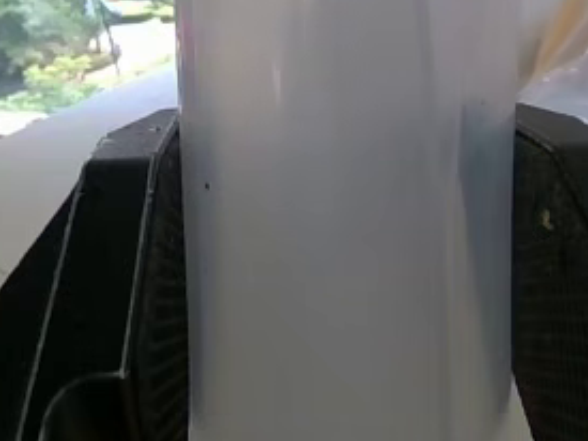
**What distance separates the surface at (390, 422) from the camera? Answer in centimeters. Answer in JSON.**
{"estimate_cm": 8.5}

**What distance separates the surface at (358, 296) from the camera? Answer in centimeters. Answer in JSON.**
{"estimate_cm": 7.9}

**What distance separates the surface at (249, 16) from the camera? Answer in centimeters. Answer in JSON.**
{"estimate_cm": 7.7}

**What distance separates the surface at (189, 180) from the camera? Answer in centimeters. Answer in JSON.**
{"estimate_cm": 8.4}

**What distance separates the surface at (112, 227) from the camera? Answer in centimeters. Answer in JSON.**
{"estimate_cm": 7.1}

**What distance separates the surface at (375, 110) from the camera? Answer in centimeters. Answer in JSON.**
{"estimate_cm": 7.6}

